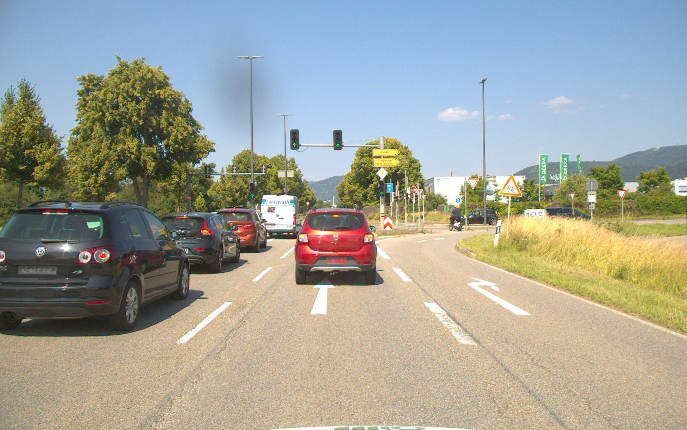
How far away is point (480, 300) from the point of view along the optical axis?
996 cm

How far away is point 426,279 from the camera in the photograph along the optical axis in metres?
13.0

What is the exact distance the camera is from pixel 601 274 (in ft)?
46.3

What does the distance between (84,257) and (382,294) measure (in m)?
5.46

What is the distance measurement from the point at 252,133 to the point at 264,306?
34350mm

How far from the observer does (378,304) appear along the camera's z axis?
9.42 metres

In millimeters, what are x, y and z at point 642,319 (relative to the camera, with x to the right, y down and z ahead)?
(4168, 1459, 8219)

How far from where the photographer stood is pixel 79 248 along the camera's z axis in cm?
690

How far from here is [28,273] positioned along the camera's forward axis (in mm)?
6846

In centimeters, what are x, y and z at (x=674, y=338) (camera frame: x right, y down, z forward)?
(394, 147, 701)

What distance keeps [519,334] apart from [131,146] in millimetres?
54713

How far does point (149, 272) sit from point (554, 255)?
13664 mm

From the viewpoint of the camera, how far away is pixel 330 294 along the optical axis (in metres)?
10.7

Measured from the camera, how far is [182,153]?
62.9 m

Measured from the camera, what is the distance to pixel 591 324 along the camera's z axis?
783 cm

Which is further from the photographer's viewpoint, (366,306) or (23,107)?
(23,107)

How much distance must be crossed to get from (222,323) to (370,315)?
2127mm

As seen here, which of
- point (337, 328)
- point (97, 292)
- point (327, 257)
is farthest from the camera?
point (327, 257)

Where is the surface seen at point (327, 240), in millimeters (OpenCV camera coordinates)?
(-439, 563, 11754)

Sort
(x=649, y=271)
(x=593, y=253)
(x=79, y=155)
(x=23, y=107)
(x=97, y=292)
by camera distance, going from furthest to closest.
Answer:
(x=79, y=155) > (x=23, y=107) > (x=593, y=253) > (x=649, y=271) > (x=97, y=292)

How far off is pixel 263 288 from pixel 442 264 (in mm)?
6627

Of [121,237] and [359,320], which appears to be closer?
[121,237]

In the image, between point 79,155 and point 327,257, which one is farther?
point 79,155
